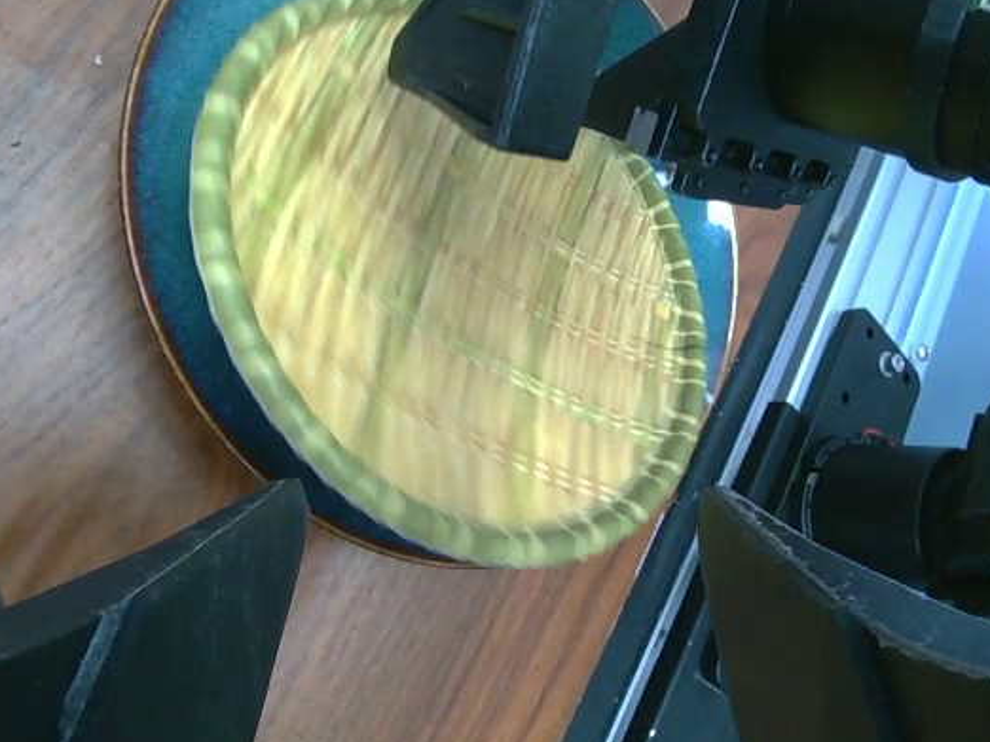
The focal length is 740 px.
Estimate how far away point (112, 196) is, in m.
0.196
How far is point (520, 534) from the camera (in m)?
0.208
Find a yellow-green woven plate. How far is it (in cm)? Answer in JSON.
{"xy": [458, 319], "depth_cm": 23.0}
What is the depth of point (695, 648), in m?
0.311
